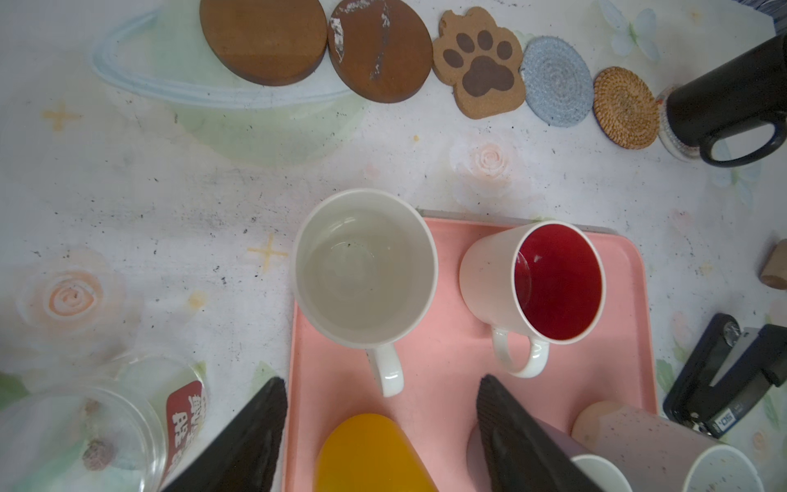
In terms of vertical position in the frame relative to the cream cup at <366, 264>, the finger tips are further down.
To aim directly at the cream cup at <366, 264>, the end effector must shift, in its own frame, down.
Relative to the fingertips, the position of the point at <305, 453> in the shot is lower.
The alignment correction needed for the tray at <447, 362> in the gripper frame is 2.5 inches right and 5.0 inches down.
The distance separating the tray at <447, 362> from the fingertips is 7.3 inches.
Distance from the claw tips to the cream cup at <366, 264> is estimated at 6.0 inches.
